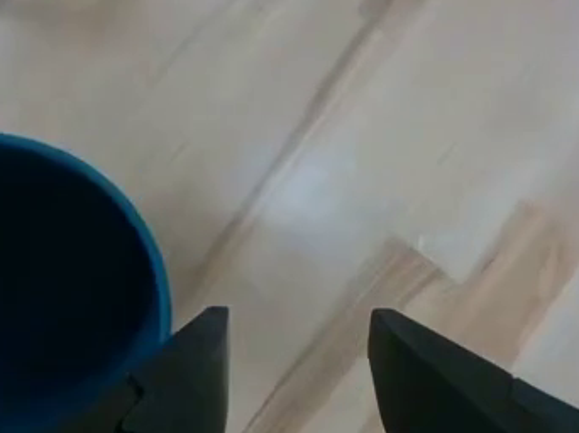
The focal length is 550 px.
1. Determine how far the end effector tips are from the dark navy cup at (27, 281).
13.8 cm.
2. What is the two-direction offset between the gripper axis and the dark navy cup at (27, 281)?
9.6 cm left, 3.3 cm down.
